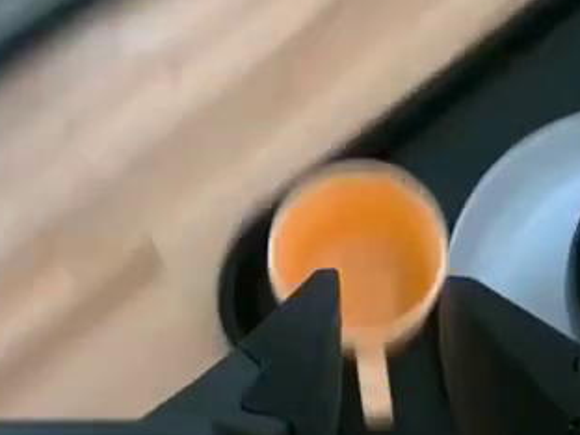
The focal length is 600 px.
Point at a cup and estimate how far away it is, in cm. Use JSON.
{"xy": [357, 220], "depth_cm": 34.0}
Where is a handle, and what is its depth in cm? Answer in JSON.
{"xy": [370, 355], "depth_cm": 28.6}
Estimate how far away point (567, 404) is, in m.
0.061
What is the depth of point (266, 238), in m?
0.385
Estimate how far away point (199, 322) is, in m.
0.380
